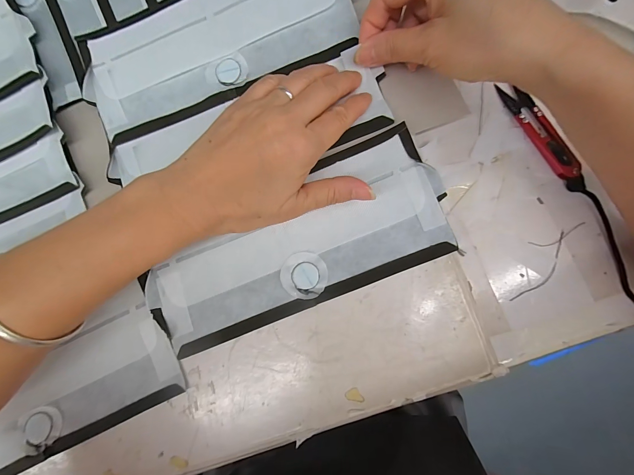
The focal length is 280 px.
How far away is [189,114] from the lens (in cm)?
24.8

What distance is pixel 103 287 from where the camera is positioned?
16.6 cm

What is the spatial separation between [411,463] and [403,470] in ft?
0.03

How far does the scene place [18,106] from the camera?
0.24 m

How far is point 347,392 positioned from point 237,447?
93mm

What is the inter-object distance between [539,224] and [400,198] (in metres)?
0.13

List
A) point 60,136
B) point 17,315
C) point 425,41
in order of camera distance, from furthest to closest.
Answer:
point 60,136 → point 425,41 → point 17,315

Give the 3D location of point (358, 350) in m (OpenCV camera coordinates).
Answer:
(0.032, 0.086, 0.217)

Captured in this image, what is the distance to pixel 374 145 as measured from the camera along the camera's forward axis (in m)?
0.23

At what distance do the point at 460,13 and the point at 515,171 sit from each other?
13.8 cm

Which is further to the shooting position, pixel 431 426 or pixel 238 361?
pixel 431 426

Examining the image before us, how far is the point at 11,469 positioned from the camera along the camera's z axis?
212 millimetres

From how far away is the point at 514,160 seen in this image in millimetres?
248

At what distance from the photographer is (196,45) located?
24.5 centimetres

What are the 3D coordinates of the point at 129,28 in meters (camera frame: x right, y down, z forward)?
(-0.167, -0.186, 0.253)

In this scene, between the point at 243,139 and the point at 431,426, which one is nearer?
the point at 243,139

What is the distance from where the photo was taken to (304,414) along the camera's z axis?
0.21 m

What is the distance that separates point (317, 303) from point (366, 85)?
0.18 metres

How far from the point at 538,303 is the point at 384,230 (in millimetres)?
143

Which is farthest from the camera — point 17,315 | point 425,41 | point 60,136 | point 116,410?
point 60,136

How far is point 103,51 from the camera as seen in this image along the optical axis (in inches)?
9.84

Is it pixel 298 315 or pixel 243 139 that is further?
pixel 298 315

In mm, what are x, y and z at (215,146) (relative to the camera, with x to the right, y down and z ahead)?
(-66, -59, 185)
